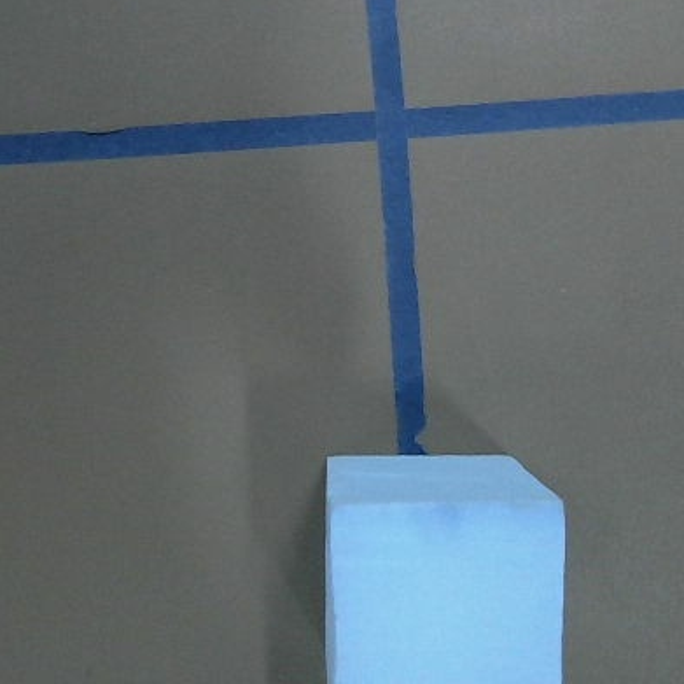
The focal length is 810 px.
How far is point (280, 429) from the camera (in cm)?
26.0
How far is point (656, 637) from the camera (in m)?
0.258
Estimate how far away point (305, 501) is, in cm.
25.9
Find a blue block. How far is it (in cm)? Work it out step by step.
Location: (445, 544)
Edge pixels: (328, 569), (562, 569)
Size in the image = 562 − 328 = 234 px
Actual size ≈ 5.7 cm
Depth = focal length × actual size / size in the image = 810 × 5.7 / 234 = 19.7 cm
